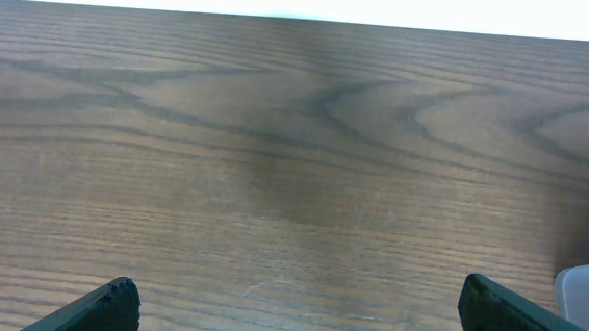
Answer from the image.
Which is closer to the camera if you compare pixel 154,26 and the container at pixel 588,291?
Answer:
It's the container at pixel 588,291.
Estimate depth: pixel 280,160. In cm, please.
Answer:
Close to 30.9 centimetres.
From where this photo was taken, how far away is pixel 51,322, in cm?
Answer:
It's 6.7 centimetres away.
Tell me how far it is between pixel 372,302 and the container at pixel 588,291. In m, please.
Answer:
Close to 0.159 metres.
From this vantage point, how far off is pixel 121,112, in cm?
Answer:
Roughly 32.4 centimetres from the viewpoint.
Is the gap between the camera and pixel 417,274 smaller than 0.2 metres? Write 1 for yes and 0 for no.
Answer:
0
